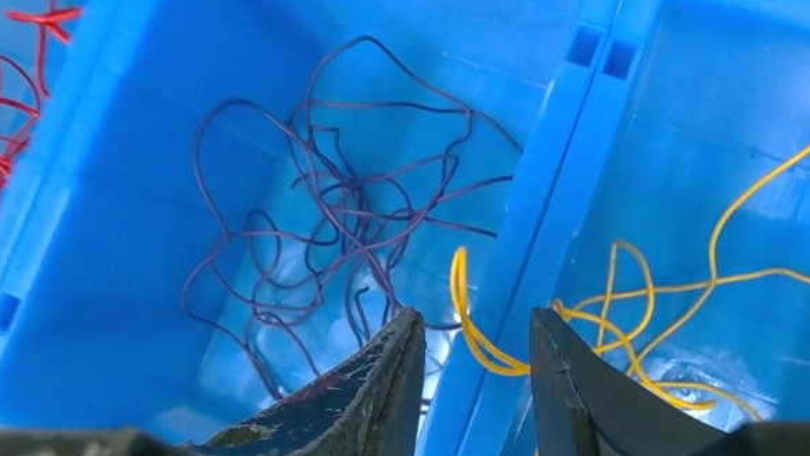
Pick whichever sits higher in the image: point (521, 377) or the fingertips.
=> the fingertips
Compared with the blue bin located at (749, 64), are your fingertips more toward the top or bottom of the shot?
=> bottom
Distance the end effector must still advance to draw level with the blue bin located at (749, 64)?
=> roughly 87 millimetres
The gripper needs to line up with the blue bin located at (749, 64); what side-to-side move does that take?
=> 87 millimetres right
